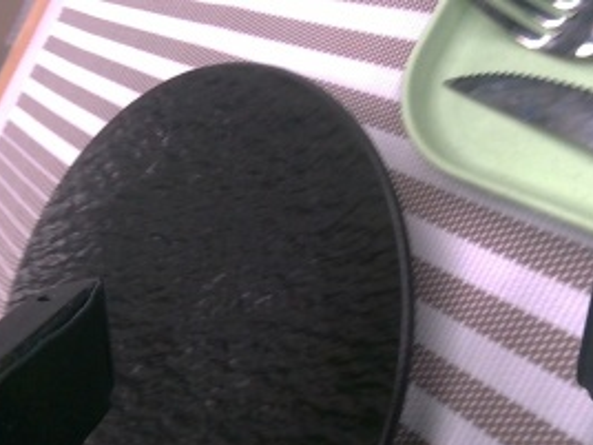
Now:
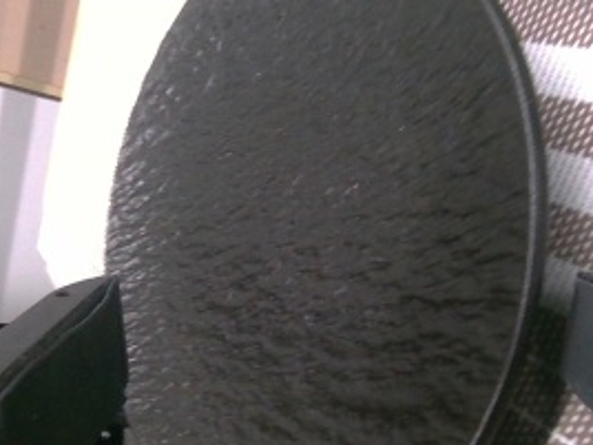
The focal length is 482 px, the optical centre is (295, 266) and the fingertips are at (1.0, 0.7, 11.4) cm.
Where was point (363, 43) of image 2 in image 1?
[292, 183]
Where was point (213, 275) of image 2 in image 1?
[121, 346]
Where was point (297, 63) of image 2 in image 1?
[233, 179]
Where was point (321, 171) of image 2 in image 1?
[241, 276]
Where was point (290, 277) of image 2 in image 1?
[198, 363]
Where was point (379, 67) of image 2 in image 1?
[302, 207]
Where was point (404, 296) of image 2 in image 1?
[296, 400]
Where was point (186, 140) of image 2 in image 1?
[117, 214]
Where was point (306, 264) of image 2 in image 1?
[215, 354]
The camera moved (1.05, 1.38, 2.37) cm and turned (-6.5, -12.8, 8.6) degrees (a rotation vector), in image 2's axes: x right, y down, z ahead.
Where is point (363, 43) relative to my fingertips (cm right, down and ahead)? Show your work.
Same point in image 1: (292, 183)
Lens distortion: small
Corrected for the turn = (292, 183) rotated by (6.5, 12.8, -8.6) degrees = (385, 116)
Shift in y = 116 - 43 = 73 px
Pixels from centre = 116 - 266 = -150 px
Depth = (focal length × move down - pixels from centre × move ahead) / shift = (482 × 1.38 - (-150) × 2.37) / 73 = (665.16 - (-355.5)) / 73 = 1020.66 / 73 = 14.0 cm
Right of the camera = (x - centre x) × depth / focal length = (363 - 295) × 14.0 / 482 = 2.0 cm
Down from the camera = (y - centre y) × depth / focal length = (43 - 266) × 14.0 / 482 = -6.5 cm
From the fingertips = (right, down, depth) - fingertips = (2.0, -6.5, 14.0) - (1.0, 0.7, 11.4) = (1.0, -7.2, 2.6) cm
Is that point where the fingertips would close? no
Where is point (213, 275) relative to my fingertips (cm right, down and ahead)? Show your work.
Same point in image 1: (121, 346)
Lens distortion: small
Corrected for the turn = (121, 346) rotated by (6.5, 12.8, -8.6) degrees = (246, 304)
Shift in x = 246 - 213 = 33 px
Pixels from centre = 246 - 295 = -49 px
Depth = (focal length × move right - pixels from centre × move ahead) / shift = (482 × 1.05 - (-49) × 2.37) / 33 = (506.1 - (-116.13)) / 33 = 622.23 / 33 = 18.9 cm
Right of the camera = (x - centre x) × depth / focal length = (213 - 295) × 18.9 / 482 = -3.2 cm
Down from the camera = (y - centre y) × depth / focal length = (275 - 266) × 18.9 / 482 = 0.4 cm
From the fingertips = (right, down, depth) - fingertips = (-3.2, 0.4, 18.9) - (1.0, 0.7, 11.4) = (-4.2, -0.3, 7.5) cm
Is that point where the fingertips would close? no
